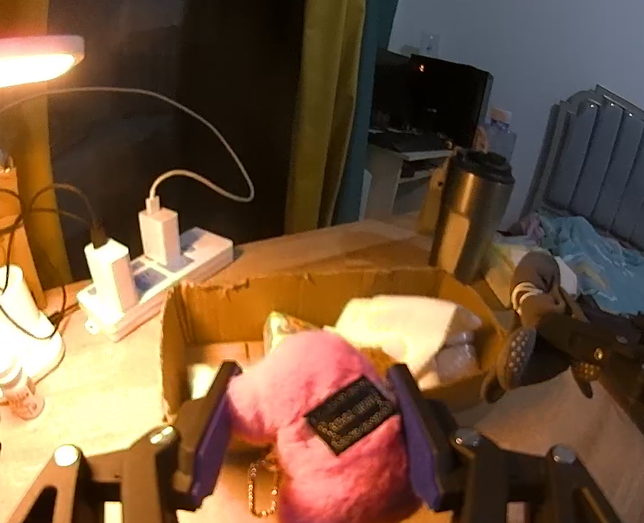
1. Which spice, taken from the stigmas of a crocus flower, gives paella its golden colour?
Saffron
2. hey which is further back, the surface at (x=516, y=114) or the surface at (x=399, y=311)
surface at (x=516, y=114)
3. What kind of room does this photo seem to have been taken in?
It seems to be a bedroom, with a bed in the background.
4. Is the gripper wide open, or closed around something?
It is closed around a fuzzy pink plush item.
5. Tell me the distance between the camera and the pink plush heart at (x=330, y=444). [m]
0.085
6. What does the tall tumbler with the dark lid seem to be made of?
Its body seems to be made of metal, probably stainless steel.
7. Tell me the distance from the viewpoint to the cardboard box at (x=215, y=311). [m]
0.275
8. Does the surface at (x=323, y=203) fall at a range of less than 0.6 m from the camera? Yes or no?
No.
